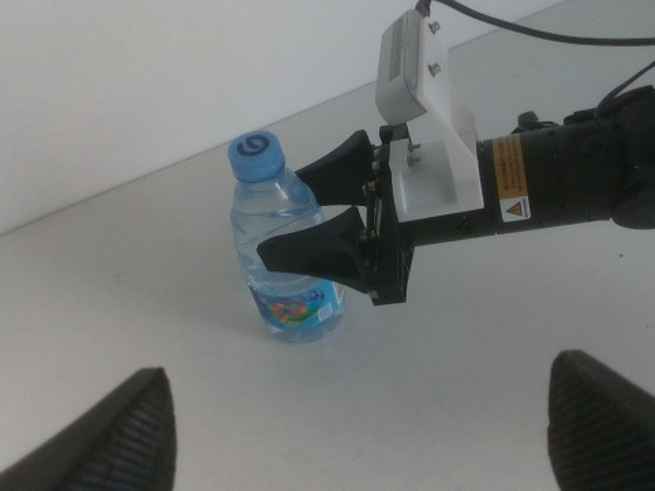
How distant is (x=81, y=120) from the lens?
0.57 meters

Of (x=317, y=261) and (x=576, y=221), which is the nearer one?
(x=576, y=221)

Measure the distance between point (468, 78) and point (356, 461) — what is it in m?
0.46

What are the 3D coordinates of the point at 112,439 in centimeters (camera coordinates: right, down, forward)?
(-3.1, 2.8, 9.1)

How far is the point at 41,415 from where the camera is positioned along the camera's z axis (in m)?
0.46

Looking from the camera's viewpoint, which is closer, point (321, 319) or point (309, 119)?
point (321, 319)

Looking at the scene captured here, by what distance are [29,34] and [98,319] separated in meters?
0.23

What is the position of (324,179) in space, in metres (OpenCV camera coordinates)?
(-0.002, -0.041, 0.382)

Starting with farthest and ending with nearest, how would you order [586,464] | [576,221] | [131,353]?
[131,353]
[576,221]
[586,464]

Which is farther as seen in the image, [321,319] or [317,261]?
[321,319]

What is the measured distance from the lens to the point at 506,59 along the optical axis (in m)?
0.70

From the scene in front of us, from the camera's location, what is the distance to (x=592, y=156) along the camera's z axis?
302 millimetres

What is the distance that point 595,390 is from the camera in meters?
0.10

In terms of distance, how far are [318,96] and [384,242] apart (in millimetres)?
380

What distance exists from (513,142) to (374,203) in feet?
0.26

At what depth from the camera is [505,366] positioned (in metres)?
0.43

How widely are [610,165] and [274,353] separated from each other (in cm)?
27.2

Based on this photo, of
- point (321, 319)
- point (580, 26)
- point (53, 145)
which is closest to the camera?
point (321, 319)

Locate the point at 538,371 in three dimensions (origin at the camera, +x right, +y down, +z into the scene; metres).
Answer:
(0.146, 0.087, 0.421)

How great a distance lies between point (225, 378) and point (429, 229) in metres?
0.21

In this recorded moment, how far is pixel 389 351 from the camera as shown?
1.480 feet

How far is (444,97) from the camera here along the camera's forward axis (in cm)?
29.0

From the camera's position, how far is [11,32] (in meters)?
0.50
